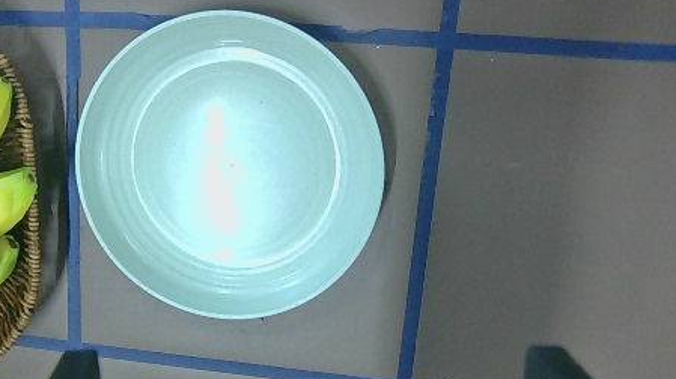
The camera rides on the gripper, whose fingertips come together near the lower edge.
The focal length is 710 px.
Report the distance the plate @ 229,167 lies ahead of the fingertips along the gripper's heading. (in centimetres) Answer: About 30.2 centimetres, forward only.
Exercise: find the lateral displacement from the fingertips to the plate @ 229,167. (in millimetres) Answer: Roughly 38 millimetres left for the plate @ 229,167.
